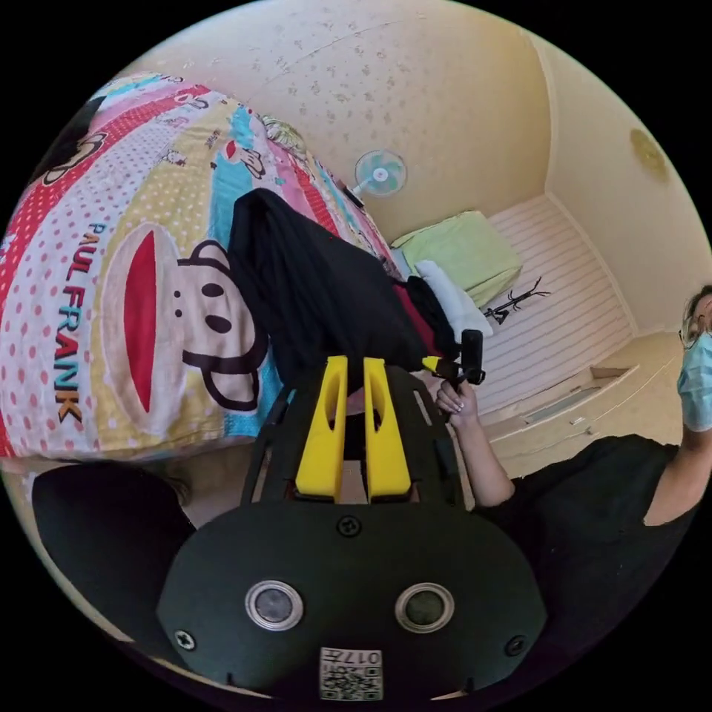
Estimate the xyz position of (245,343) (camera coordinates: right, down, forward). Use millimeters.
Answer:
(-117, -21, 195)

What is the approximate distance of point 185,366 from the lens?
0.461 feet

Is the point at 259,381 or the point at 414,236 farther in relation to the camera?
the point at 414,236

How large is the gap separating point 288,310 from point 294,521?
20.8cm

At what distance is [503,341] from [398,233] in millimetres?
1602

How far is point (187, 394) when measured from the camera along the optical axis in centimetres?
13.7

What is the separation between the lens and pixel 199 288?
0.548 feet

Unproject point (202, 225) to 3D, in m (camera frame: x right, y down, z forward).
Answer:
(-0.206, -0.182, 0.190)

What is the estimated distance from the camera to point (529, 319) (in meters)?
1.778

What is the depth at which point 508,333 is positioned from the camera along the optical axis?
6.211 ft

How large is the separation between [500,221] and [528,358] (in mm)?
1670

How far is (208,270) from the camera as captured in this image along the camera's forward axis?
7.15 inches

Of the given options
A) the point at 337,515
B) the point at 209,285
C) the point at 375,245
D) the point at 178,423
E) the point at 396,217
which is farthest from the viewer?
the point at 396,217

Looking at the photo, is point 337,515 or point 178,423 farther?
point 178,423

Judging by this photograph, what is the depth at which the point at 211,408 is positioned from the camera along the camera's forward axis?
0.515ft

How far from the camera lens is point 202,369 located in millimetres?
152

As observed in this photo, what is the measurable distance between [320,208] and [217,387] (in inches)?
27.50

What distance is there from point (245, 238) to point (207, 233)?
0.053 meters

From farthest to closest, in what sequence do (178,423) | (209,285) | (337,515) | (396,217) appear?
(396,217), (209,285), (178,423), (337,515)

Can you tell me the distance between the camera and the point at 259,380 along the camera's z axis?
0.205 meters

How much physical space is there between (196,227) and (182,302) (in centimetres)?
12.7

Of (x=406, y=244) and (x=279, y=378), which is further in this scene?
(x=406, y=244)

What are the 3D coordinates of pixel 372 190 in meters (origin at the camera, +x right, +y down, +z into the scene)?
(0.092, -1.201, 1.159)
